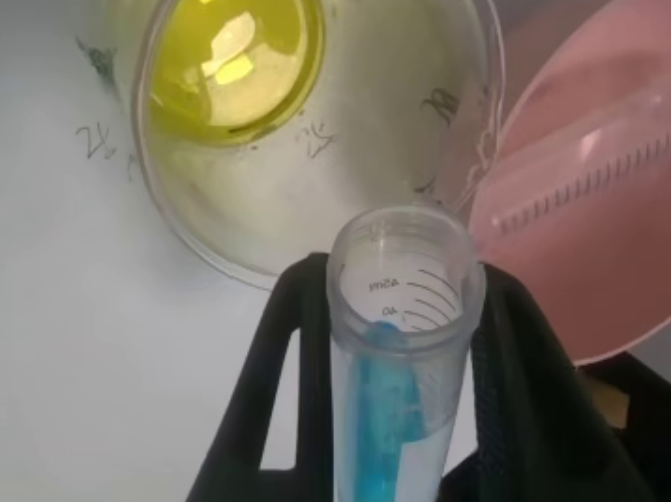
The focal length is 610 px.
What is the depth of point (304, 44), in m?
0.210
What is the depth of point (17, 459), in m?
0.257
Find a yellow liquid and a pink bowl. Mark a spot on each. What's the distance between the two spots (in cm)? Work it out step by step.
Yellow liquid: at (237, 57), depth ≈ 20.3 cm
Pink bowl: at (621, 257), depth ≈ 28.1 cm
Difference in the image plane ≈ 17.5 cm
Depth difference = 28.1 - 20.3 = 7.8 cm
Straight-line distance = √(difference in the image plane² + depth difference²) = √(17.5² + 7.8²) = 19.2 cm
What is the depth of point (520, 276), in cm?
28.3
